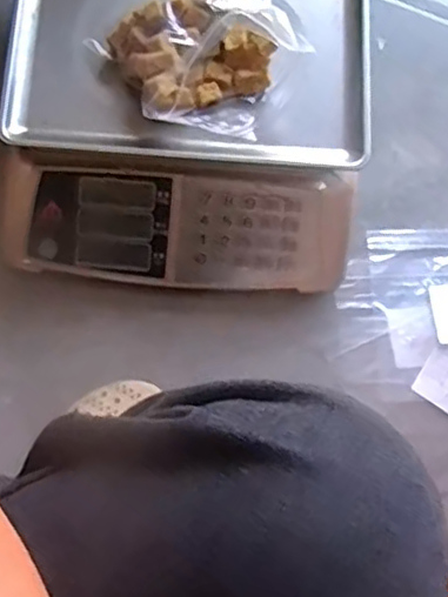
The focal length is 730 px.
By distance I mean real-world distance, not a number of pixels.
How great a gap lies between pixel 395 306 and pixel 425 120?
21.8 cm

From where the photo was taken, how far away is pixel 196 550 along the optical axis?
0.275m

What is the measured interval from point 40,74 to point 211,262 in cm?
24.5

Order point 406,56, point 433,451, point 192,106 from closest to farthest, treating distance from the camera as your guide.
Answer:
point 192,106
point 433,451
point 406,56

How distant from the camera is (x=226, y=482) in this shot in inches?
11.25

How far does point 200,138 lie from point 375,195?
22.0cm

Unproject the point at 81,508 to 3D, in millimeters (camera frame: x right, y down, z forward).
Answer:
(-59, 87, 302)

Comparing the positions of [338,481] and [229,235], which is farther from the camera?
[229,235]

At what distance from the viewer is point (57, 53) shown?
0.686 metres

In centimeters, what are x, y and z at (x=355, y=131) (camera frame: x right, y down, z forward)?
(12.1, -15.5, 67.5)

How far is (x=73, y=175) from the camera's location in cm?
67.9

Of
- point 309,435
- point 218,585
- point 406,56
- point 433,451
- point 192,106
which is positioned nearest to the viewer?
point 218,585

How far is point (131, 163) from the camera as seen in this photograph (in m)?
0.675

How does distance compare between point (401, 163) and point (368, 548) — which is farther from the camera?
point (401, 163)

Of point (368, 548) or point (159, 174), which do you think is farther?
point (159, 174)

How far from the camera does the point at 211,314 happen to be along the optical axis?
75.3cm

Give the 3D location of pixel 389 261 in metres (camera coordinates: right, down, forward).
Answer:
(0.171, -0.039, 0.768)

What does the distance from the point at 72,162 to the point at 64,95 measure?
6.9cm

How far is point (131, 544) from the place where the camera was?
0.923 ft

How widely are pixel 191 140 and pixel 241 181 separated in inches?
2.46

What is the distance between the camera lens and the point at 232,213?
0.699 m

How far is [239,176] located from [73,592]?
1.552 ft

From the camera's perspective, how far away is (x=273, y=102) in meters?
0.677
